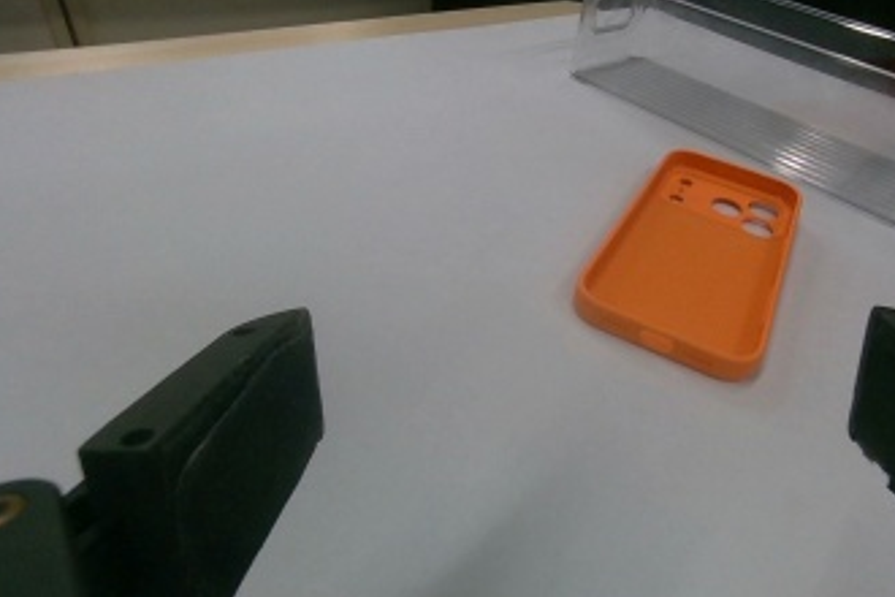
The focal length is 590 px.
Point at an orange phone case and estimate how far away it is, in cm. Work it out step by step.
Location: (682, 280)
Endpoints: (615, 230), (778, 289)
Size in pixels = sqrt((778 - 615)^2 + (289 - 230)^2) = 173 px
Actual size ≈ 7.6 cm
Distance = focal length * actual size / size in pixels = 590 * 7.6 / 173 = 25.9 cm
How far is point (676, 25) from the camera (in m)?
0.379
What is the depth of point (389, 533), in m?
0.155
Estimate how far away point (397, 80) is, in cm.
38.8
